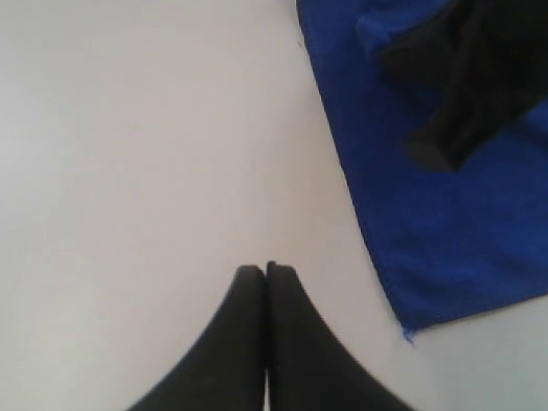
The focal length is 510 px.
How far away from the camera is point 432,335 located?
314mm

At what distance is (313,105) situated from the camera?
36.7cm

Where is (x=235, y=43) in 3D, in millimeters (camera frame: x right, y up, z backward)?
(-29, 124, -384)

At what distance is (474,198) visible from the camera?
0.345 meters

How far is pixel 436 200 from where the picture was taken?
0.343m

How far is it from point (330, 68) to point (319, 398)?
0.334 m

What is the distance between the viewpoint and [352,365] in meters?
0.080

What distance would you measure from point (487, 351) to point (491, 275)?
0.045m

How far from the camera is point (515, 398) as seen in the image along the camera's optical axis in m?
0.304

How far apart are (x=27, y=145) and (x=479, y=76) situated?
0.286 m

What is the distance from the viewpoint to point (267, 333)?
0.303ft

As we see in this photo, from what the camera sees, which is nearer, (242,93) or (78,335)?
(78,335)

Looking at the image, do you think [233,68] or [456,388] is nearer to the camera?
[456,388]

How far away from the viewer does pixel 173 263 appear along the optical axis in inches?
12.72

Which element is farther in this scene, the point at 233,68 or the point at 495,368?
the point at 233,68

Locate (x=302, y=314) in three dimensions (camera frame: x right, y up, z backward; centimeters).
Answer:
(0.5, -1.9, -9.4)

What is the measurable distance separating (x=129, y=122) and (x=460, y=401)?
27.0 centimetres
